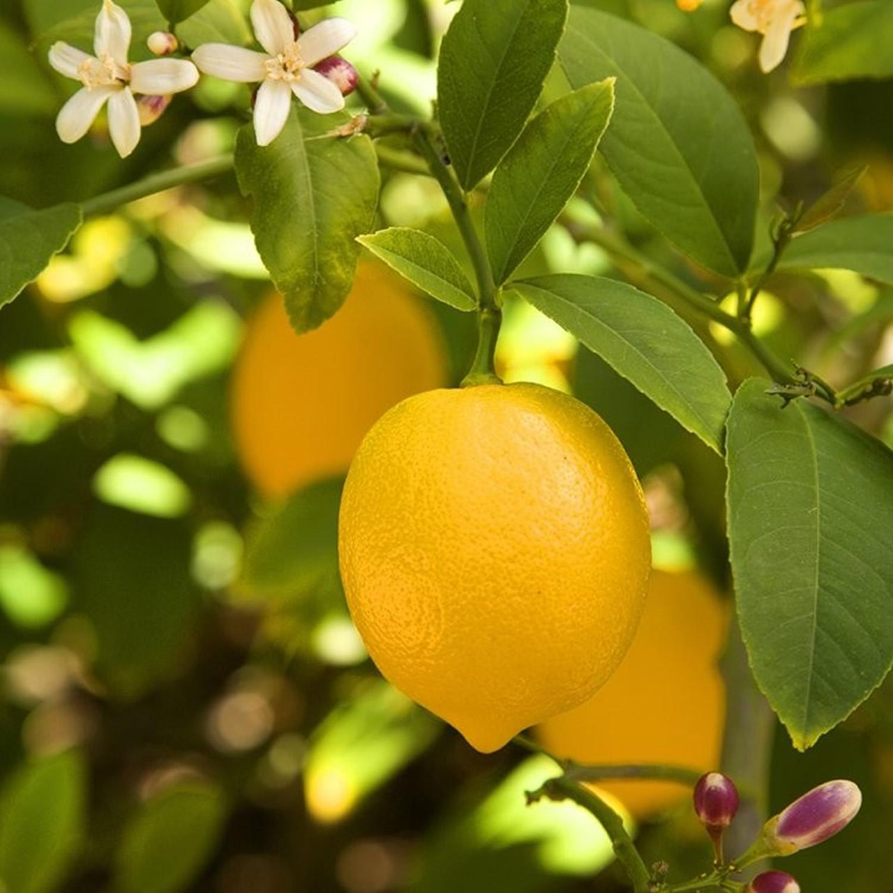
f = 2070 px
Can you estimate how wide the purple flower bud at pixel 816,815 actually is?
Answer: ~0.011 m
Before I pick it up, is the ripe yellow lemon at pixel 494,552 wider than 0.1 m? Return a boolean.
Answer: false
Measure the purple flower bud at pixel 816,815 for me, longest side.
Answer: ~0.022 m
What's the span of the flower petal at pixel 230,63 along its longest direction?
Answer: ~0.017 m
